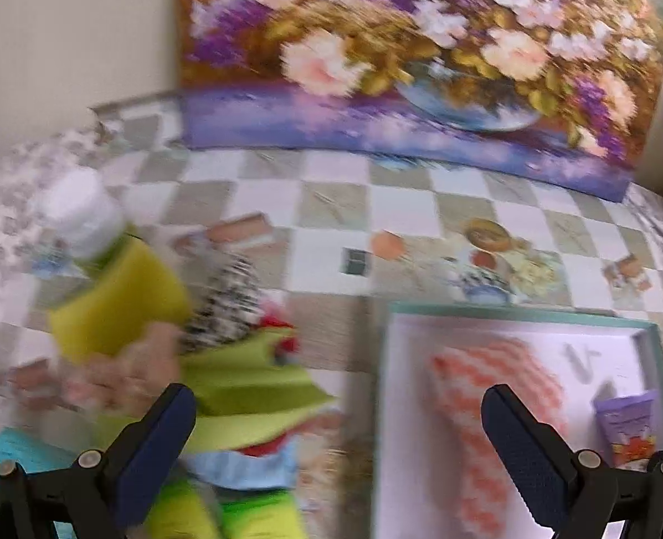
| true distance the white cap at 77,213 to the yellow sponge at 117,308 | 71mm |
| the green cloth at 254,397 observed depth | 167mm |
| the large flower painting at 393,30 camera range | 269mm |
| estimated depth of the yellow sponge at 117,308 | 184mm |
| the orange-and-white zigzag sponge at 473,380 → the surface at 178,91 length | 435mm |
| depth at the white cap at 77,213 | 179mm |
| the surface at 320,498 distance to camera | 180mm |
